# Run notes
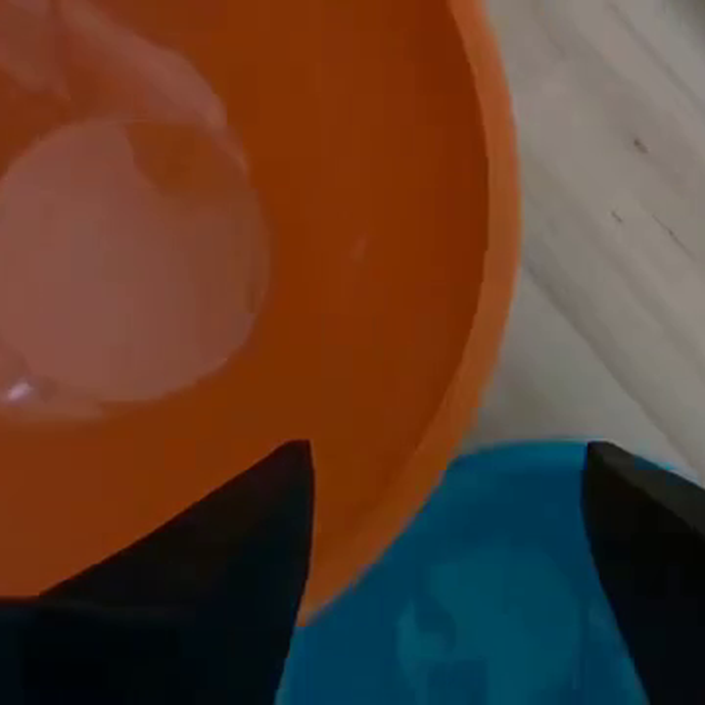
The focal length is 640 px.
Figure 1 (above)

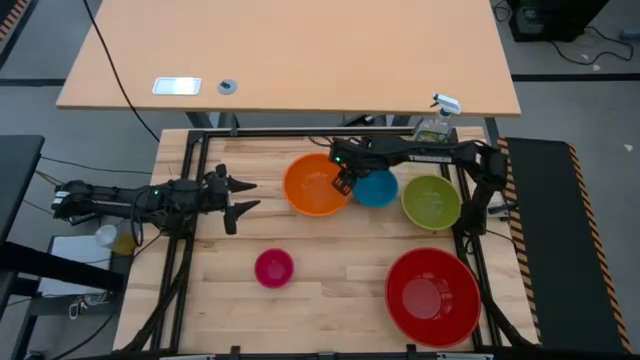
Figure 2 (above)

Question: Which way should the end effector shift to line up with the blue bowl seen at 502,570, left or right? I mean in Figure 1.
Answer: right

